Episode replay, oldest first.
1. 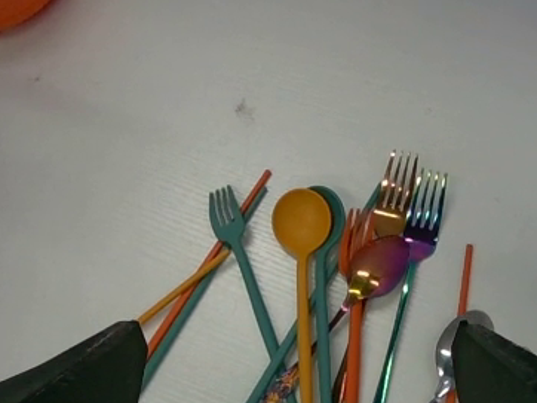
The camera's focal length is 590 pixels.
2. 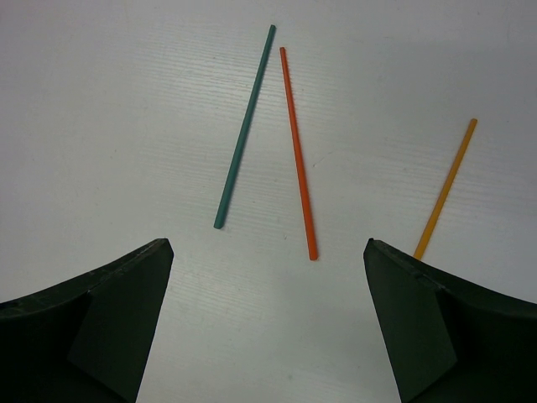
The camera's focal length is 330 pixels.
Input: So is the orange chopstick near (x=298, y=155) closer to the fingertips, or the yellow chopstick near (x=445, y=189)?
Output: The orange chopstick
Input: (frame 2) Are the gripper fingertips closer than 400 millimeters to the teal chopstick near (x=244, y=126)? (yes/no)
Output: Yes
